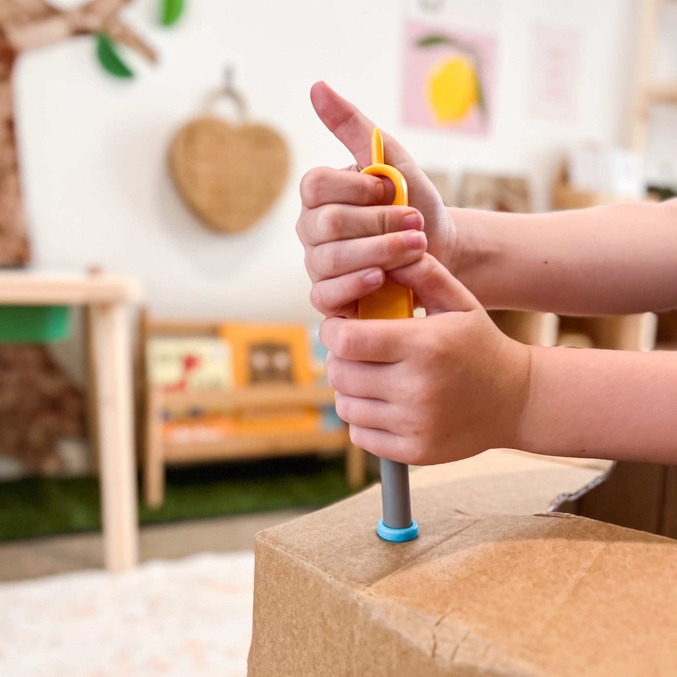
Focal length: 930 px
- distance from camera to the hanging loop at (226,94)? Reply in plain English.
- Close to 1123 mm.
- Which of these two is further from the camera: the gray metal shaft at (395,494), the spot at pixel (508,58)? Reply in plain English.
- The spot at pixel (508,58) sits farther back.
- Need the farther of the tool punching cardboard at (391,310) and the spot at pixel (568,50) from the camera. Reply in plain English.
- Looks like the spot at pixel (568,50).
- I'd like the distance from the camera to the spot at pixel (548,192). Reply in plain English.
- The depth is 1356 mm.
